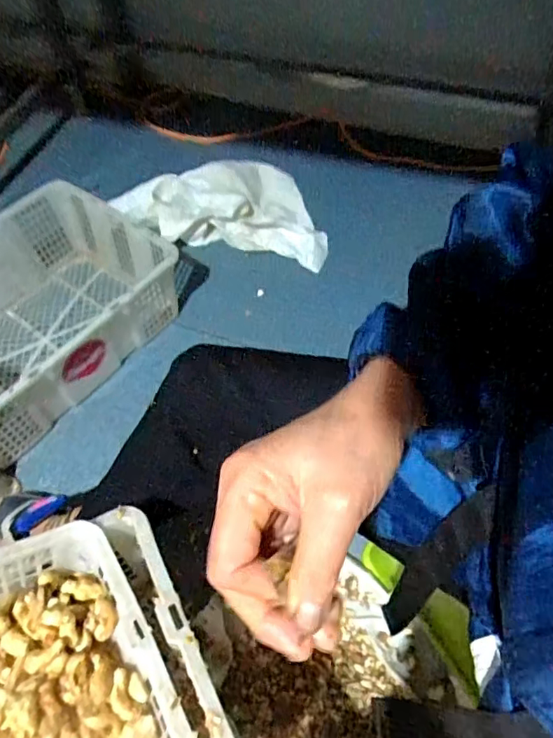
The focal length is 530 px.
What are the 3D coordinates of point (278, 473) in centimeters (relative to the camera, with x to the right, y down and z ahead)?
(0.1, 4.5, 23.1)

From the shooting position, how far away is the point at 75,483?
0.866 metres

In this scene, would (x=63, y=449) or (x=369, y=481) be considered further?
(x=63, y=449)

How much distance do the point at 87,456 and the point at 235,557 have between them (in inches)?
28.06

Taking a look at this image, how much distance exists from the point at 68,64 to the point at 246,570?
137.9 cm

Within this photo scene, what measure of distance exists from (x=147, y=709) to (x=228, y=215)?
91.6 centimetres

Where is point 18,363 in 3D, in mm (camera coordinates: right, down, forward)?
(-465, -9, 962)

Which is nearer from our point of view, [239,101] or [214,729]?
[214,729]

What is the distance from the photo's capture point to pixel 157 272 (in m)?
0.928

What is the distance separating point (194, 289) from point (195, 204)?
19.1 cm

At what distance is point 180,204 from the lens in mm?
1119

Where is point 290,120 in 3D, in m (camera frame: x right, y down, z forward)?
(0.033, -0.606, 1.300)

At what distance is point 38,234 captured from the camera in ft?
3.530

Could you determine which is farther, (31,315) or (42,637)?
(31,315)

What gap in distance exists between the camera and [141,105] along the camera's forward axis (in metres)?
1.407

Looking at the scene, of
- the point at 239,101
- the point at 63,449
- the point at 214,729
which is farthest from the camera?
the point at 239,101

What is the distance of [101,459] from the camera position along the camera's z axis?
2.862 ft

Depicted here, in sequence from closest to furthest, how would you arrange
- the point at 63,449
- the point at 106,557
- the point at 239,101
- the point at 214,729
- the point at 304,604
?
1. the point at 304,604
2. the point at 214,729
3. the point at 106,557
4. the point at 63,449
5. the point at 239,101

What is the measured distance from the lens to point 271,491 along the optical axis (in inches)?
9.10

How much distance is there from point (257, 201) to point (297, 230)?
11.8 cm

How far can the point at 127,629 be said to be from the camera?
446 mm

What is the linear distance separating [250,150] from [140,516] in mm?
1120

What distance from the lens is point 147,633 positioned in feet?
1.444
